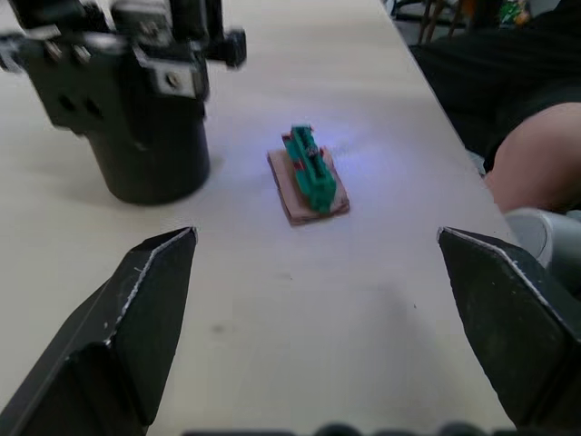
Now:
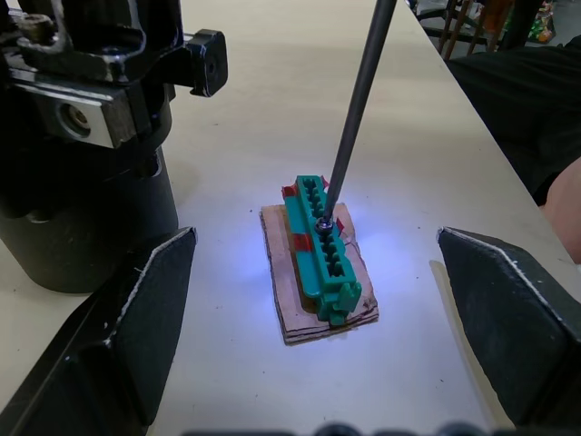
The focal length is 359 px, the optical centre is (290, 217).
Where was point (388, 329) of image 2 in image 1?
[358, 217]
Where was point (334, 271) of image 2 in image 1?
[320, 178]
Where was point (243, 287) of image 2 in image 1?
[260, 198]
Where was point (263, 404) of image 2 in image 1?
[279, 255]
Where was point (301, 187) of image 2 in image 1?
[295, 134]
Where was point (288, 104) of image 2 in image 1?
[281, 82]
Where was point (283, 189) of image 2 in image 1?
[283, 137]
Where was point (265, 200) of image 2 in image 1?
[270, 144]
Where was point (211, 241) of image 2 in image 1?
[235, 173]
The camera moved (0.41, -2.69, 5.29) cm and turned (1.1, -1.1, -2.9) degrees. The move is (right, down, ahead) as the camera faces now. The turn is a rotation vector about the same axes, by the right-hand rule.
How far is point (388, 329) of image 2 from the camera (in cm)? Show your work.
Same point in image 1: (358, 217)
Lens distortion: small
Corrected for the turn = (358, 217) rotated by (-1.1, 1.1, 2.9) degrees = (365, 228)
Shift in y = 228 - 329 = -101 px
Pixels from centre = 228 - 217 = 11 px
Depth = (focal length * move down - pixels from centre * move ahead) / shift = (359 * (-2.69) - 11 * 5.29) / (-101) = (-965.71 - 58.19) / (-101) = -1023.9 / (-101) = 10.1 cm
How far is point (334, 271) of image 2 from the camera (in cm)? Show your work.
Same point in image 1: (320, 178)
Lens distortion: small
Corrected for the turn = (320, 178) rotated by (-1.1, 1.1, 2.9) degrees = (329, 187)
Shift in y = 187 - 271 = -84 px
Pixels from centre = 187 - 217 = -30 px
Depth = (focal length * move down - pixels from centre * move ahead) / shift = (359 * (-2.69) - (-30) * 5.29) / (-84) = (-965.71 - (-158.7)) / (-84) = -807.01 / (-84) = 9.6 cm
